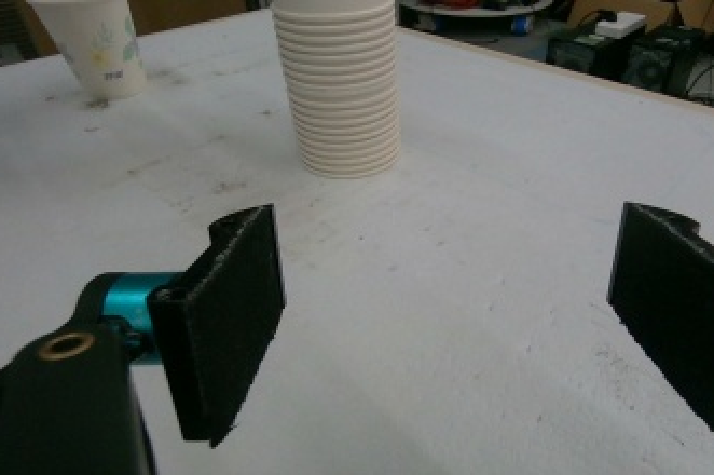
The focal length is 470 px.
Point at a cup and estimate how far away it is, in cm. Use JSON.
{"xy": [87, 24], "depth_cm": 37.7}
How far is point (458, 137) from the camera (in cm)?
35.5
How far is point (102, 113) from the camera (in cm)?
39.9
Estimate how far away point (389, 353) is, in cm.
20.2
